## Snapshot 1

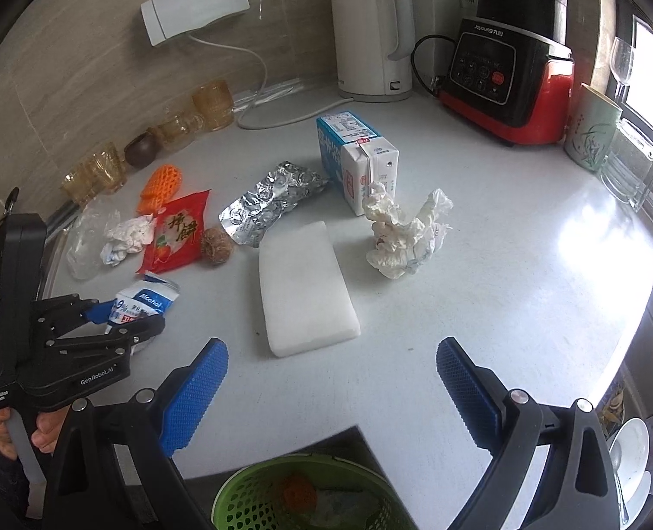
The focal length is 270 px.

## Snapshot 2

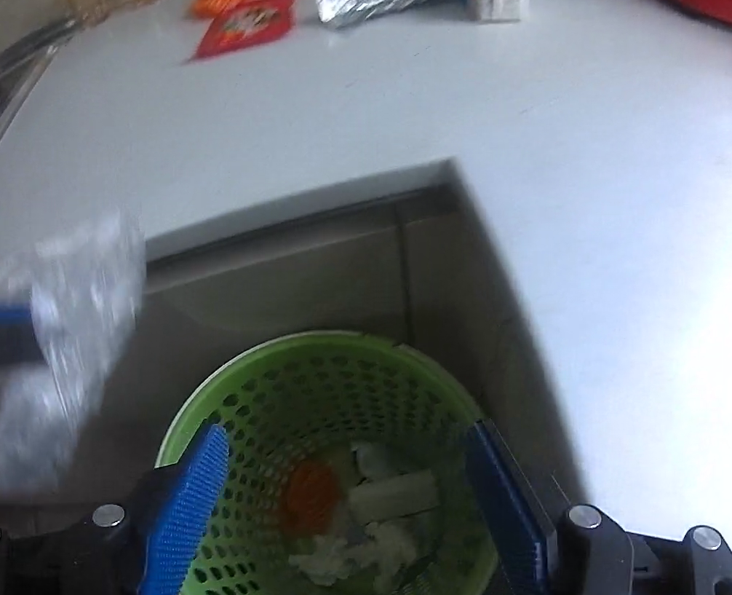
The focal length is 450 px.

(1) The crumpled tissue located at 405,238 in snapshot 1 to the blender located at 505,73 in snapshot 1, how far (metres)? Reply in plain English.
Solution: Estimated: 0.31 m.
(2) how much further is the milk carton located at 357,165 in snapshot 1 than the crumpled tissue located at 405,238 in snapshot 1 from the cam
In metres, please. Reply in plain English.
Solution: Looks like 0.03 m.
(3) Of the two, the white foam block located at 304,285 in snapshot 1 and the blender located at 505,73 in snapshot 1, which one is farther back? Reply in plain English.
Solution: The blender, I'd say.
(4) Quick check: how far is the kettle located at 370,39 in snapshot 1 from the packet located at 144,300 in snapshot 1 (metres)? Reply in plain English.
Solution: 0.48 m or so.
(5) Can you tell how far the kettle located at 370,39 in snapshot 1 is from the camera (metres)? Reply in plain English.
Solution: Maybe 0.32 m.
